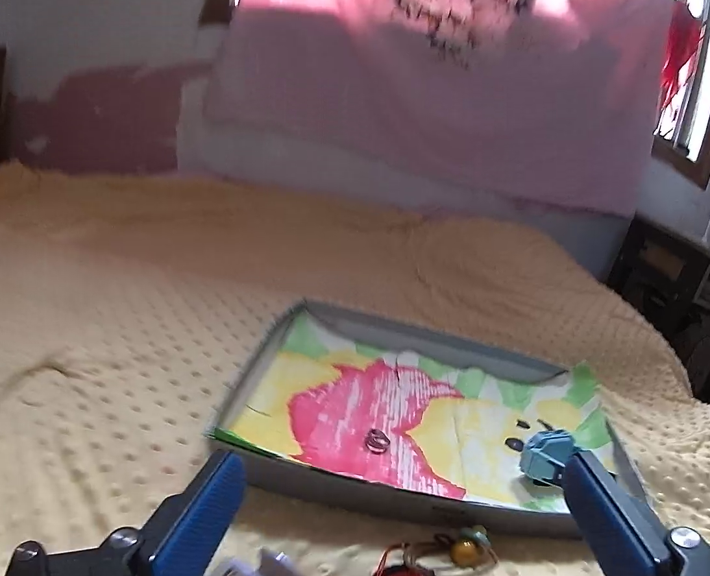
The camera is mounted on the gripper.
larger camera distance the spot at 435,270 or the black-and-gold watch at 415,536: no black-and-gold watch visible
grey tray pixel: 411,504
